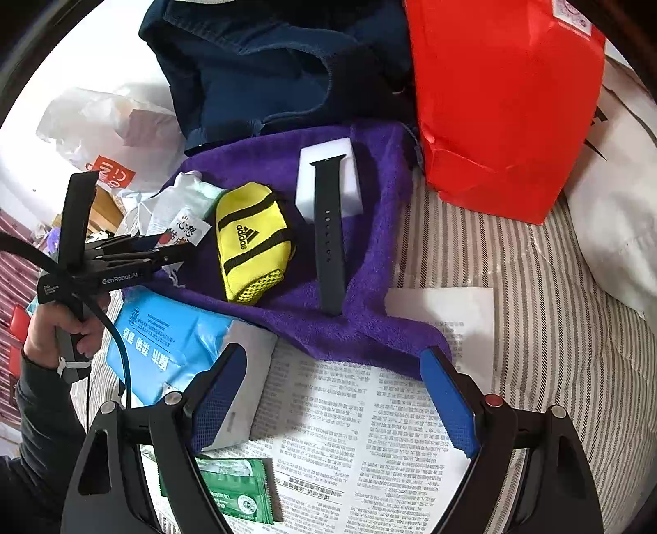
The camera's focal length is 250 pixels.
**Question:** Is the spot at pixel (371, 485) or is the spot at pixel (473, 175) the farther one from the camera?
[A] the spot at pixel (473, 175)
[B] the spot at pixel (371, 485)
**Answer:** A

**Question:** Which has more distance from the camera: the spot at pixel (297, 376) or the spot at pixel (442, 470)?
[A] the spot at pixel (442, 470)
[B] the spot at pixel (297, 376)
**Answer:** B

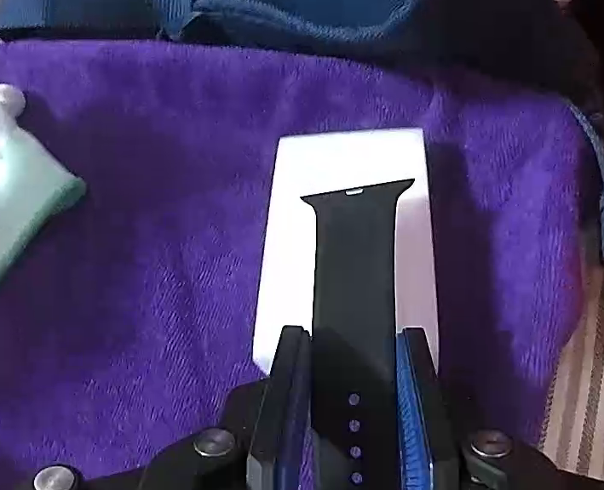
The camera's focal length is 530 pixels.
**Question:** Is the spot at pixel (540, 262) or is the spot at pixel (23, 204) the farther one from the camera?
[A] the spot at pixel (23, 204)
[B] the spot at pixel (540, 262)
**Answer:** A

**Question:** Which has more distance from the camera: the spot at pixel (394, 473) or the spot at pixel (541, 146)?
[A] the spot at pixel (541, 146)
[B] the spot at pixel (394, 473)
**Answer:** A

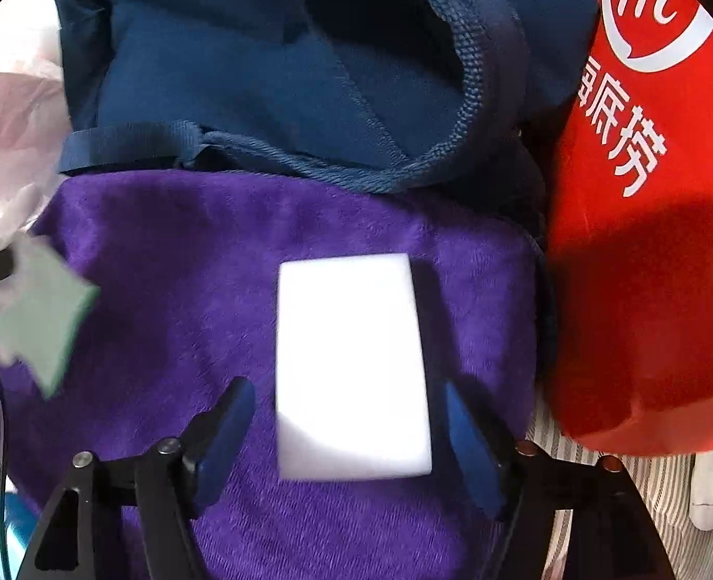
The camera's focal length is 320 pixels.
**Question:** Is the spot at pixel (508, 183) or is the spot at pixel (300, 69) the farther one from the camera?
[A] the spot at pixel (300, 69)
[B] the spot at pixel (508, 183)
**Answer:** A

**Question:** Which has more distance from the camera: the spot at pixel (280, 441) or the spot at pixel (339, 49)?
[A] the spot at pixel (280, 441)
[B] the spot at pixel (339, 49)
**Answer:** B

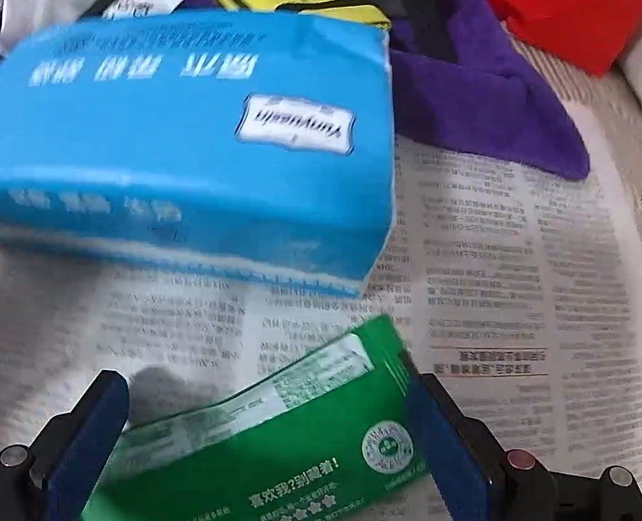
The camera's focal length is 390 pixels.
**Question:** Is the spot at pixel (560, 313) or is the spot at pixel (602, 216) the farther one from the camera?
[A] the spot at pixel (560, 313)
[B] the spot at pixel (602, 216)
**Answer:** B

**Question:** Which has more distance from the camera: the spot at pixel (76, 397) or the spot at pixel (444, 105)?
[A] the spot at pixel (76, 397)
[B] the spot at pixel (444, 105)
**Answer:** B

